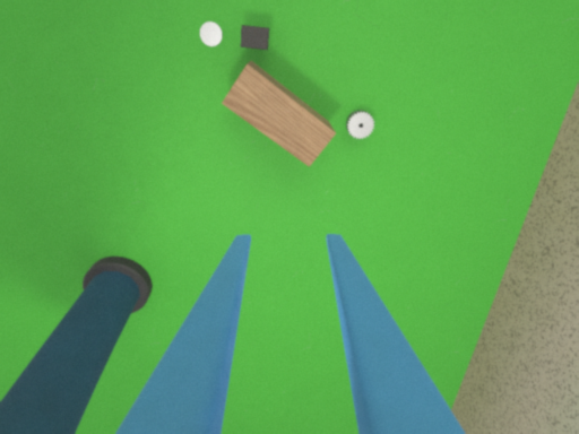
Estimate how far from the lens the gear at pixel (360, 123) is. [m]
0.441 metres
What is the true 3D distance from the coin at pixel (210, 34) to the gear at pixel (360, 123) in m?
0.194 metres
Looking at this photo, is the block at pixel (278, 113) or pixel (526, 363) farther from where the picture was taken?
pixel (526, 363)
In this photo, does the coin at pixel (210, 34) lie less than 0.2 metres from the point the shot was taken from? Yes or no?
no
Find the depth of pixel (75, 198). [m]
0.471 metres
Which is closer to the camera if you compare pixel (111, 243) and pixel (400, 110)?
pixel (400, 110)
